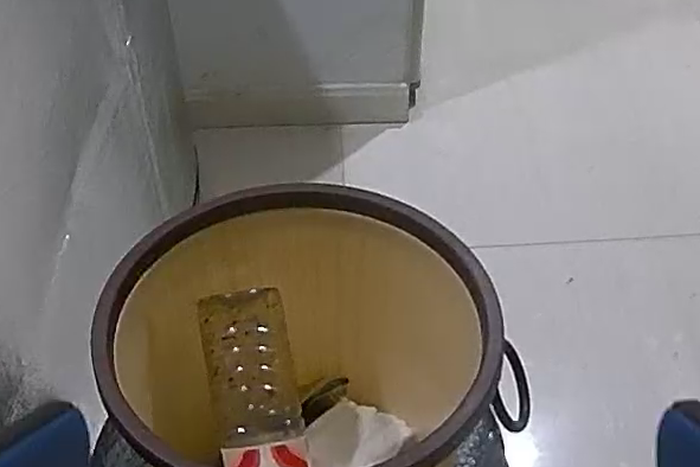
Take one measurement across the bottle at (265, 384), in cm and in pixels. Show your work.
Actual size ≈ 6.1 cm
Opposite edges: (209, 394), (296, 380)
Size in pixels = √((296 − 209)² + (394 − 380)²) = 88 px
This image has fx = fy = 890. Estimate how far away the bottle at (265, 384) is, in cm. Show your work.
Depth = focal length × actual size / size in pixels = 890 × 6.1 / 88 = 61.7 cm
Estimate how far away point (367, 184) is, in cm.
138.8
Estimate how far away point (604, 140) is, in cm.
147.4
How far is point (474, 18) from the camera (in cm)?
176.5
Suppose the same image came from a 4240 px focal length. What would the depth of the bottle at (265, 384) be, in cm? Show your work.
Depth = focal length × actual size / size in pixels = 4240 × 6.1 / 88 = 293.9 cm
